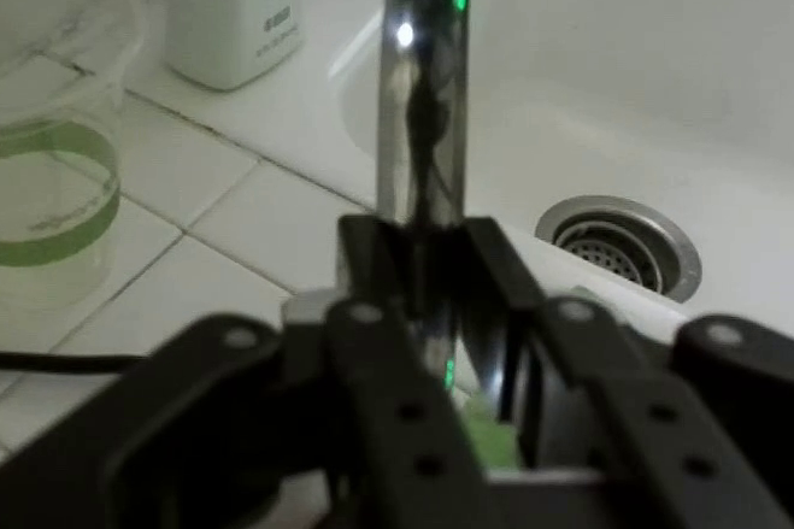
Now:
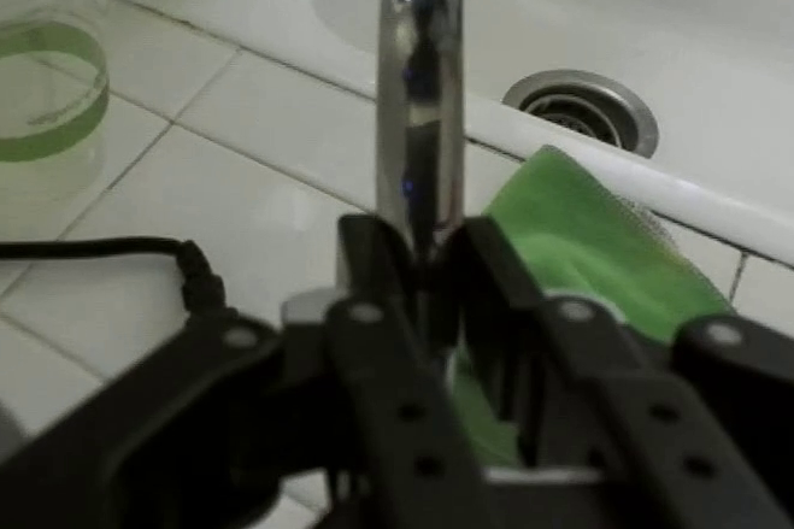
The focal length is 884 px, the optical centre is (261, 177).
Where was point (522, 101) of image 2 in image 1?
[557, 226]
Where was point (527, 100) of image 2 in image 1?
[563, 225]
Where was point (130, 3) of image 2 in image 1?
[155, 104]
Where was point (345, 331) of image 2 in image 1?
on the gripper
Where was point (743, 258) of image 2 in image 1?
hidden
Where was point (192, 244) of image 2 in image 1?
hidden
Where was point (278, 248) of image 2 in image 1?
hidden
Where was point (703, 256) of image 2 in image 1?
hidden
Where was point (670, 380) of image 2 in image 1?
on the gripper
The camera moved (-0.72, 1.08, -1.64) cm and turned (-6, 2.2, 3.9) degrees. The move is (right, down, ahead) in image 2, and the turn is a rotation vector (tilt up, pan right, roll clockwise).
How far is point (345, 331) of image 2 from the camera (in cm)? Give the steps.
Same point in image 1: it moves with the camera, so can't triangulate
Depth ≈ 12.3 cm
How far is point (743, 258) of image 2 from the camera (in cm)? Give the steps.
Same point in image 1: hidden, so can't triangulate
Depth ≈ 33.2 cm
